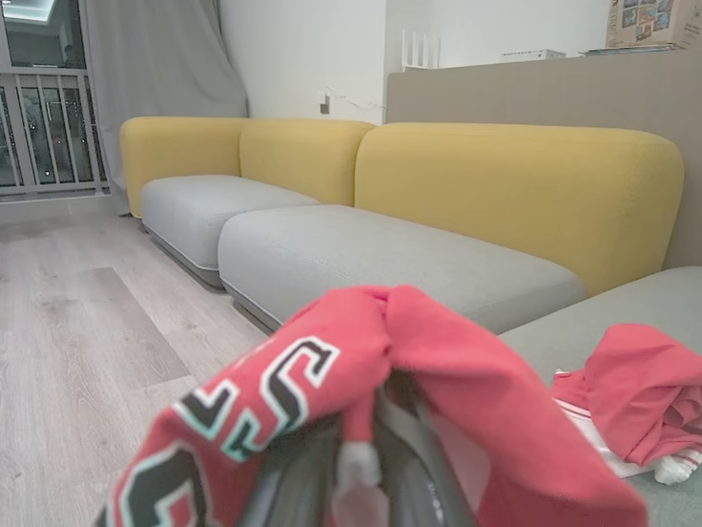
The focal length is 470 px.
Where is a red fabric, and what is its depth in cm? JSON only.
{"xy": [661, 398], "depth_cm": 45.0}
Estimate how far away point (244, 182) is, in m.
2.28
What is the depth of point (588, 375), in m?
0.54
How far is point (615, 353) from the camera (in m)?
0.51
